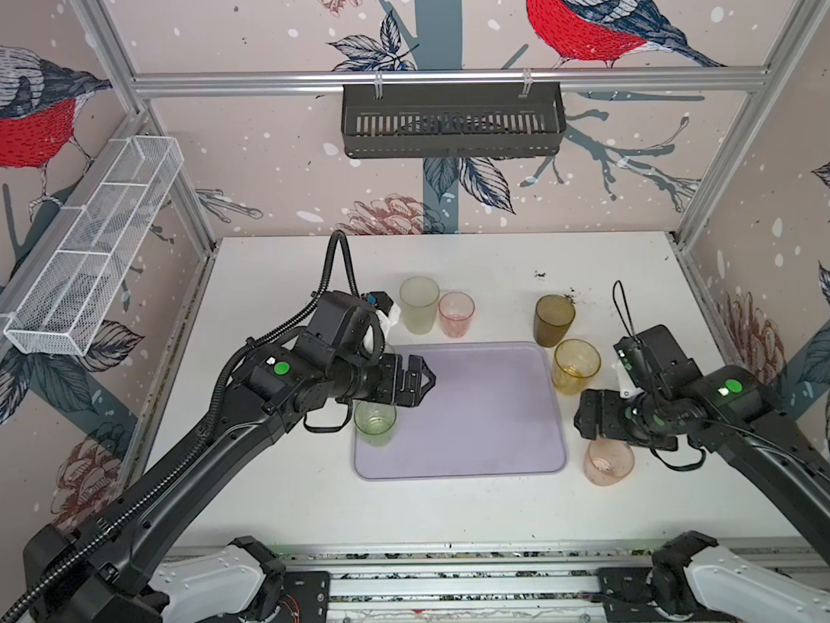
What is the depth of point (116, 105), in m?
0.935
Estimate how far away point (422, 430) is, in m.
0.917
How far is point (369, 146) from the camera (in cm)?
92.3
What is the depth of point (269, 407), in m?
0.482
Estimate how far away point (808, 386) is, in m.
0.867
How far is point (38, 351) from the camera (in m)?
0.665
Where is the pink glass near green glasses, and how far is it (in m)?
(455, 309), 1.057 m
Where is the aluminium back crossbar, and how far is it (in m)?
(353, 82), 0.938 m
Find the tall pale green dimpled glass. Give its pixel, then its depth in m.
(418, 295), 0.986 m
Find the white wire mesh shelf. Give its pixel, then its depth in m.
(54, 317), 0.703 m
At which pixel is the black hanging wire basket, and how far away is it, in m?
(379, 121), 0.952 m
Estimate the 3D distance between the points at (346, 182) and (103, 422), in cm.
66.8
